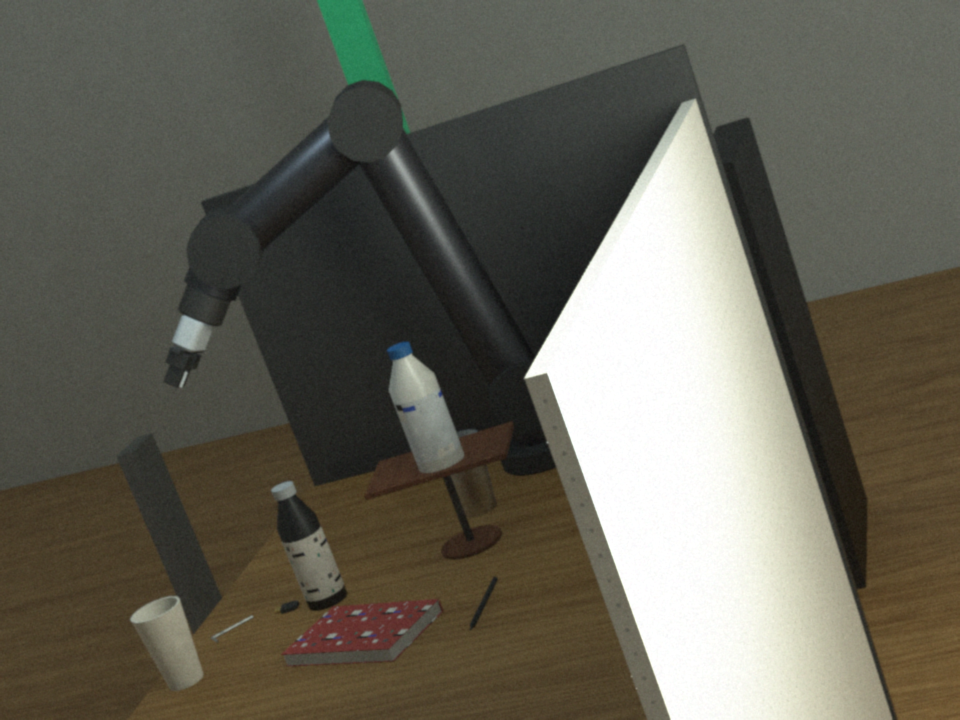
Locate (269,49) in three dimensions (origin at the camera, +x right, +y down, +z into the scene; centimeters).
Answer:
(-72.3, -106.6, 570.4)

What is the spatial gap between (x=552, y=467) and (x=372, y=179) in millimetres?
487

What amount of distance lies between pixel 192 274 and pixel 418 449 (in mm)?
466

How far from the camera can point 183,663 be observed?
2096 millimetres

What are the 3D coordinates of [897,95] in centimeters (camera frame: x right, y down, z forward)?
(127.5, -80.8, 507.5)

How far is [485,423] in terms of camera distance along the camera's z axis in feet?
8.789

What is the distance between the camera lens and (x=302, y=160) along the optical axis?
232.0 cm

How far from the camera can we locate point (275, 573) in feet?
7.862

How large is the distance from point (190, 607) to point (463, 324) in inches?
75.04

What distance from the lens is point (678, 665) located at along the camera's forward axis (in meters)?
1.473

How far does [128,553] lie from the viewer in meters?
5.372

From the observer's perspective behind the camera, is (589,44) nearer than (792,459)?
No

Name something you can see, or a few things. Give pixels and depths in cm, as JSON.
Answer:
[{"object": "bottle", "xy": [307, 550], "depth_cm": 217.4}, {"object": "pen", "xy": [483, 602], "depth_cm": 201.9}]

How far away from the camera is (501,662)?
1858mm

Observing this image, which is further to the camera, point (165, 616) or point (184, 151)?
point (184, 151)

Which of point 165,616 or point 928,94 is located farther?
point 928,94

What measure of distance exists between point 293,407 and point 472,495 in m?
0.534

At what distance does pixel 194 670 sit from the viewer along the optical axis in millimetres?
2108
